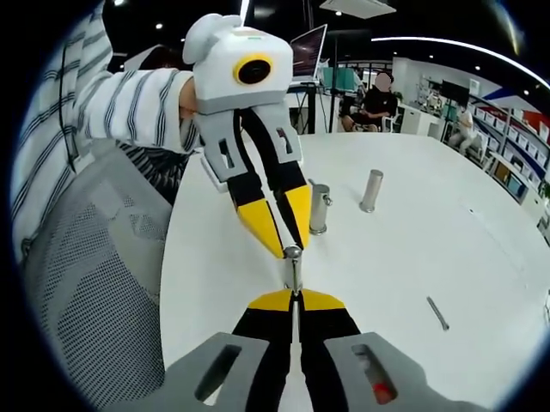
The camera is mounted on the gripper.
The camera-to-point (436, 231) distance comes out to 22.3 cm.
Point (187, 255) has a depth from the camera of 20.7 cm.
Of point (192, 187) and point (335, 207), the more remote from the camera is point (192, 187).
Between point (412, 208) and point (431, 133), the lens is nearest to point (412, 208).
